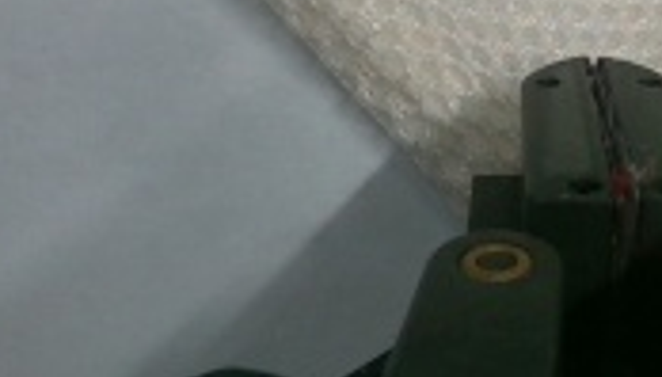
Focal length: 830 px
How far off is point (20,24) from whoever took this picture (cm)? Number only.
10.5

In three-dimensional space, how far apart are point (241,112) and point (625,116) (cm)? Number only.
4.7

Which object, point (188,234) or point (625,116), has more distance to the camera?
point (188,234)

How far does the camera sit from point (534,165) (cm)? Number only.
7.5

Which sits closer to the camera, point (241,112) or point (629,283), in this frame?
point (629,283)

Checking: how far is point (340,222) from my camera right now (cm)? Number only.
10.2

